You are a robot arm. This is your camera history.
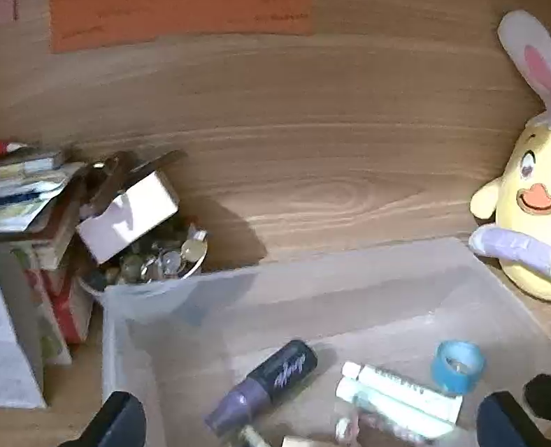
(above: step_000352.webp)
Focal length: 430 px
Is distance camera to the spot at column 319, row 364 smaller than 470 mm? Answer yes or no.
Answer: yes
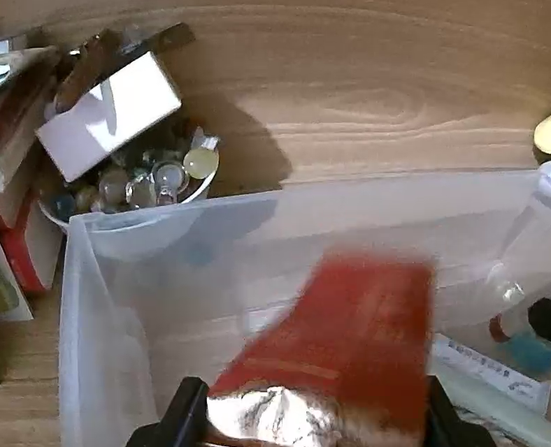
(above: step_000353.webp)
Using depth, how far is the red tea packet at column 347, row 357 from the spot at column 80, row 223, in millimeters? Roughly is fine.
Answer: 119 mm
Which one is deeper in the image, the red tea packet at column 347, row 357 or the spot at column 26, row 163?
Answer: the spot at column 26, row 163
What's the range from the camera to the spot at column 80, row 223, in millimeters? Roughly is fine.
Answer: 163 mm
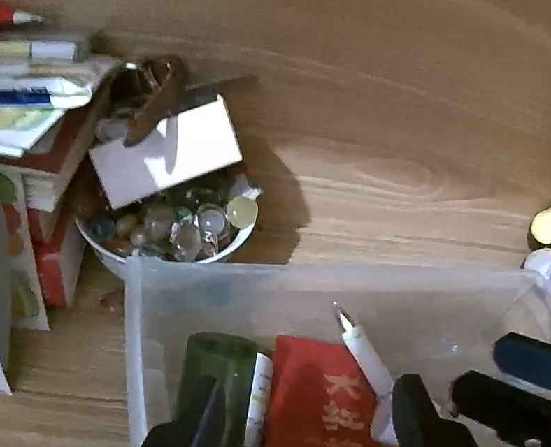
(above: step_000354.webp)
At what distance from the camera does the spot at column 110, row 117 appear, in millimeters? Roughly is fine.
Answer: 218 mm
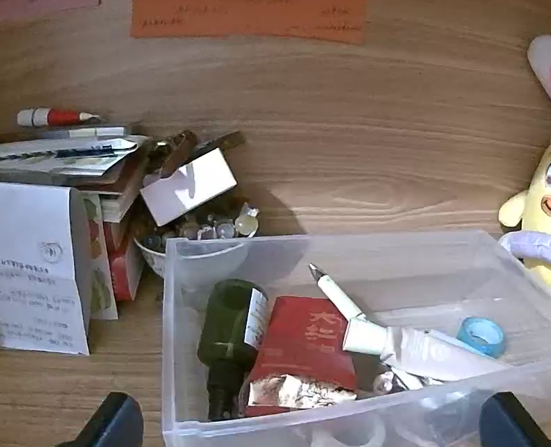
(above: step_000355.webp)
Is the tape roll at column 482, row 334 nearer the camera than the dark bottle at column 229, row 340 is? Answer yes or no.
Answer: no
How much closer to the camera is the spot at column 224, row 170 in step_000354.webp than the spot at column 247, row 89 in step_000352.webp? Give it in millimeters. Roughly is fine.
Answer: 78 mm
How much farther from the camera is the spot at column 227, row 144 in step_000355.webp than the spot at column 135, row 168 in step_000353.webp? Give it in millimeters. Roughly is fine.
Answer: 170 mm
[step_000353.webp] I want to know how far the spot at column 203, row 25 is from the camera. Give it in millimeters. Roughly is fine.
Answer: 247 mm
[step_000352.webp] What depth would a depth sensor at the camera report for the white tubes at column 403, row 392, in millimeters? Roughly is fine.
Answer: 256 mm
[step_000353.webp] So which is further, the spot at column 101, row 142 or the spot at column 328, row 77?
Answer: the spot at column 328, row 77
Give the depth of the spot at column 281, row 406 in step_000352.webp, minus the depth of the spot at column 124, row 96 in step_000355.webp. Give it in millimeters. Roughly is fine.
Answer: -98 mm
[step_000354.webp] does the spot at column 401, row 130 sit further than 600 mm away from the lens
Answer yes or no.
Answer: no
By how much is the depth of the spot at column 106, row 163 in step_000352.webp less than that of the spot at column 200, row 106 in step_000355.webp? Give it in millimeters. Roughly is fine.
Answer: 66 mm
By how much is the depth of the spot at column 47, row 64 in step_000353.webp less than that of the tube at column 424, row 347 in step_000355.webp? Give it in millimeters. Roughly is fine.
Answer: 42 mm
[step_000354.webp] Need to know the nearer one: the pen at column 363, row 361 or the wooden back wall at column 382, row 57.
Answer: the pen
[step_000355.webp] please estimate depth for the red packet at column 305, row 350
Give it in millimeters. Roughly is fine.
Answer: 240 mm
